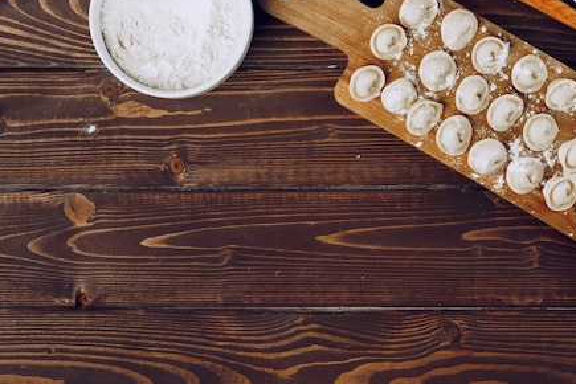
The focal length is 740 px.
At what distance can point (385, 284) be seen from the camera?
29.6 inches

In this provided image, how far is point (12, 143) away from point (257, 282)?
0.29 meters

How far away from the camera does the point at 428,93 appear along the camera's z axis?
0.71m

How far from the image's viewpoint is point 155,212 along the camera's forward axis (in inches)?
29.8

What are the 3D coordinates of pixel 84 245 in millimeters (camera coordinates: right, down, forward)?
(-207, 54, 761)

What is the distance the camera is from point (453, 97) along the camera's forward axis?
2.32ft

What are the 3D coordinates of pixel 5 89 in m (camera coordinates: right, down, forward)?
(-0.29, -0.10, 0.75)

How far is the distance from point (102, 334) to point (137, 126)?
22 centimetres

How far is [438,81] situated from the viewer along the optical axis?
70 cm

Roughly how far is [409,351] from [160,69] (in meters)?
0.37

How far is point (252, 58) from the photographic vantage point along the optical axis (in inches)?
28.9

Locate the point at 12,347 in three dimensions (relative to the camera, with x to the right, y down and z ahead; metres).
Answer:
(-0.28, 0.16, 0.77)

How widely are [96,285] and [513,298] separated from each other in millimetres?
421

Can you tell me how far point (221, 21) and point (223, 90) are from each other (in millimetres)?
80

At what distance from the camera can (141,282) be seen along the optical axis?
0.76 meters

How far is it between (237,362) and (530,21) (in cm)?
45

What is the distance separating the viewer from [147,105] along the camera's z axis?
745 mm

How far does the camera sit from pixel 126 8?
27.0 inches
